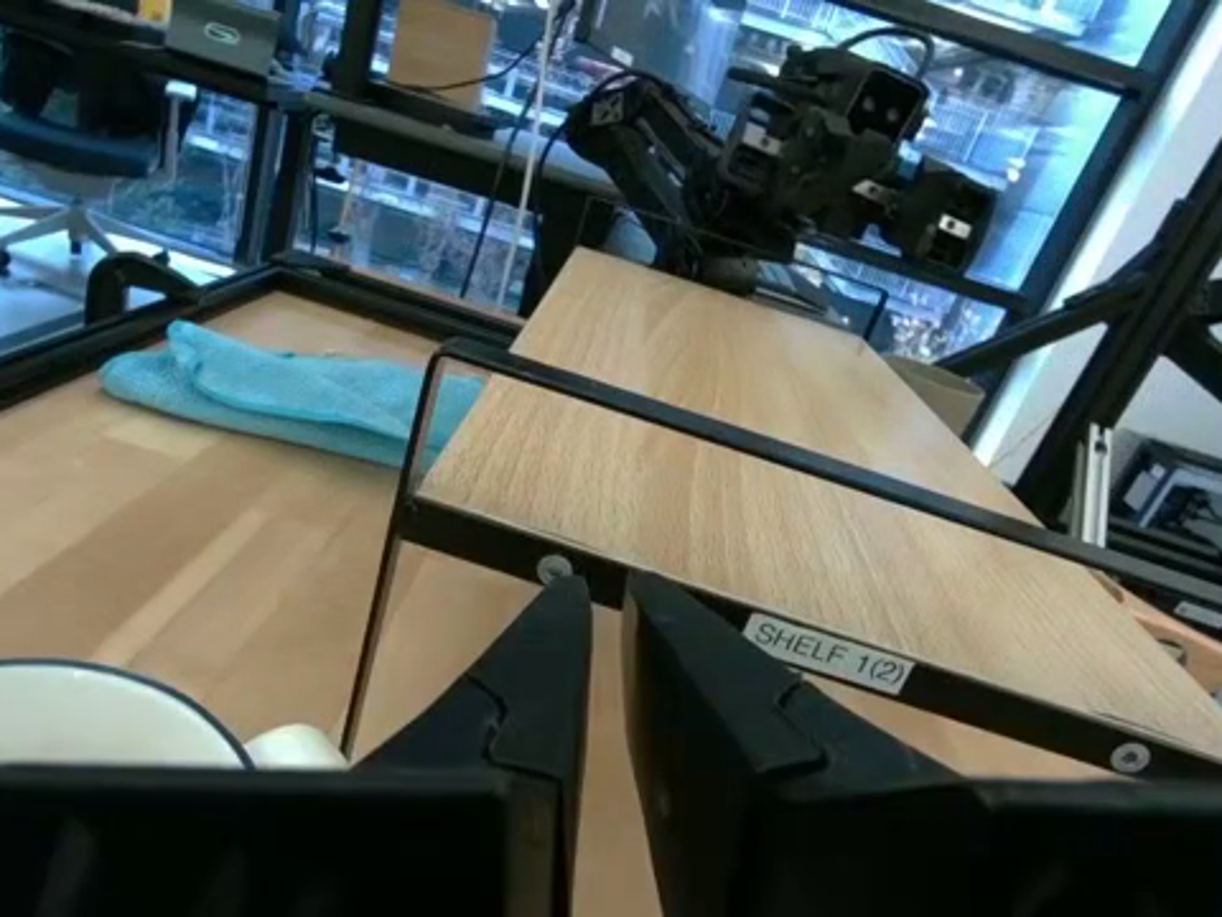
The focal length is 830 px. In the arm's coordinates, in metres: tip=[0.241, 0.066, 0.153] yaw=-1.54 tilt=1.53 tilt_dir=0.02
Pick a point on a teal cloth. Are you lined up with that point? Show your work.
Teal cloth: pixel (327, 403)
Spot straight below the gripper: below the image
Offset right in the image: about -0.099 m
Offset up in the image: about 0.368 m
Image right, in the arm's axes = (cos(yaw), sin(yaw)) = (cos(-1.54), sin(-1.54)) = (0.031, -1.000)
Image up, in the arm's axes = (-sin(yaw), cos(yaw)) = (1.000, 0.031)
Move = offset right * image right + offset up * image up = -0.099 * (0.031, -1.000) + 0.368 * (1.000, 0.031) = (0.365, 0.110) m
Target = tip + move = (0.241, 0.066) + (0.365, 0.110) = (0.606, 0.176) m
Distance to move = sqrt(0.365^2 + 0.110^2) = 0.381 m
Lined up (within 0.02 m)? 0.381 >= 0.02, so no
